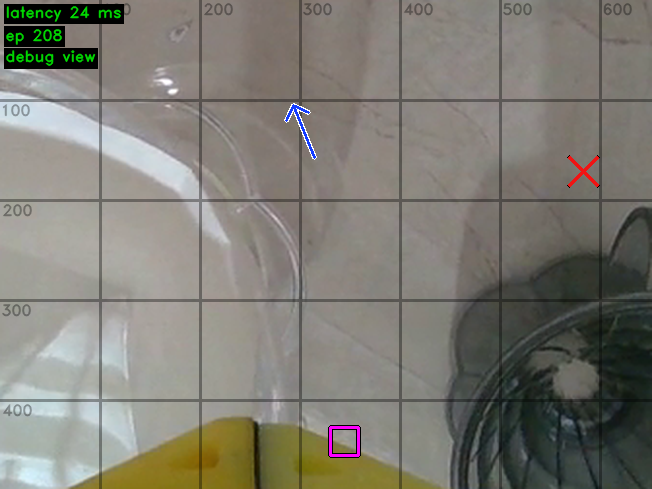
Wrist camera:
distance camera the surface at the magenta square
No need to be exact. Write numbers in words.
thirty-one centimetres
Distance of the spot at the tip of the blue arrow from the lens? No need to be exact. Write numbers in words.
twenty-nine centimetres
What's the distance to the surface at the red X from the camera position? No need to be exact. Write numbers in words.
twenty-eight centimetres
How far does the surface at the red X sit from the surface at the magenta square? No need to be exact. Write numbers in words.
fourteen centimetres
